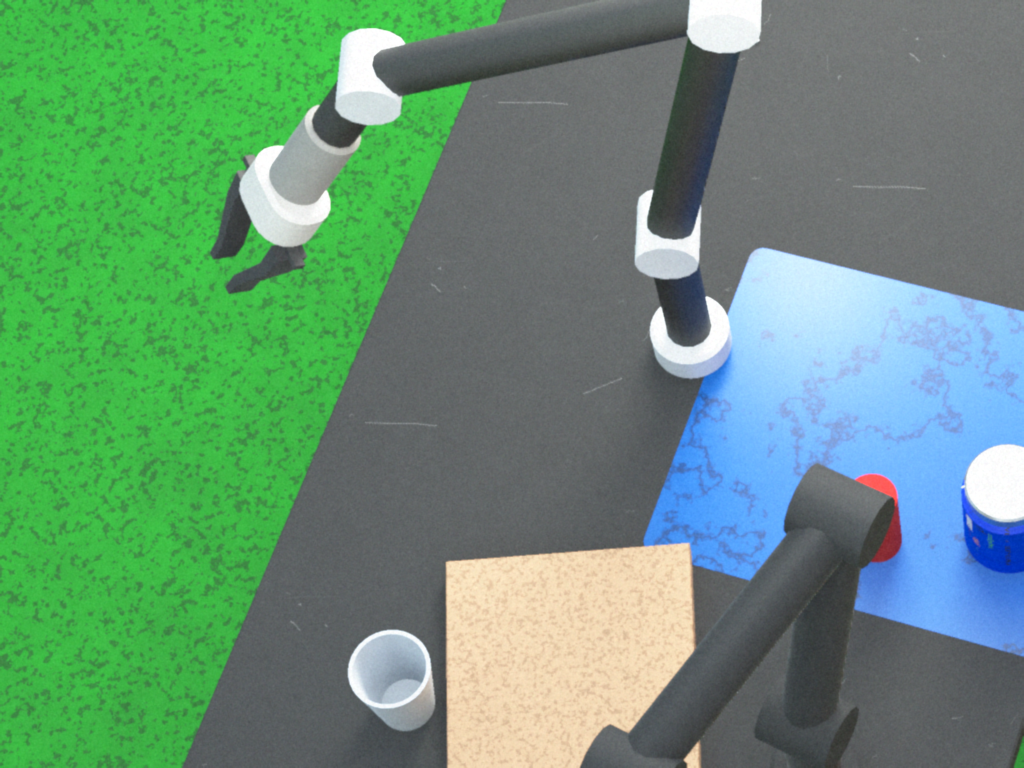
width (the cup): 0.08 m
